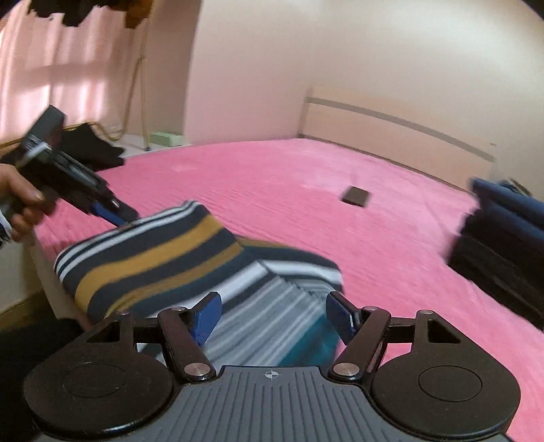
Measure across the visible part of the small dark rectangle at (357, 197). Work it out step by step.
Actual size ≈ 8.8 cm
Edges: (342, 192), (369, 201)
Size in the image = √((369 − 342)² + (201 − 192)²) = 28 px
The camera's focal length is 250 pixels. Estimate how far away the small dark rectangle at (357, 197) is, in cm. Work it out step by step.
Depth = focal length × actual size ÷ size in the image = 250 × 8.8 ÷ 28 = 78.6 cm
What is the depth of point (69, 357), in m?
0.05
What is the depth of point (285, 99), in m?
1.34
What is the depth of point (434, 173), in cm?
133.9
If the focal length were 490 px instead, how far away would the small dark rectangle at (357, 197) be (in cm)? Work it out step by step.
Depth = focal length × actual size ÷ size in the image = 490 × 8.8 ÷ 28 = 154.0 cm
